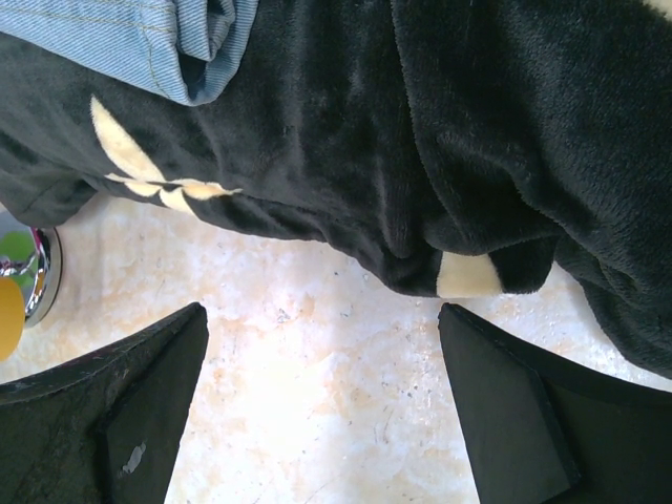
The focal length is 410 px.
Along the camera's viewing axis, the spot at [523, 113] is 14.3 centimetres out.
The spot at [401, 314] is at a depth of 31.4 centimetres.
The spot at [336, 459] sits 32.7 centimetres from the camera.
Seen from the camera, the spot at [552, 445] lies at a depth of 7.6 centimetres.
The distance from the camera to the spot at [36, 312] is 47.5 centimetres.
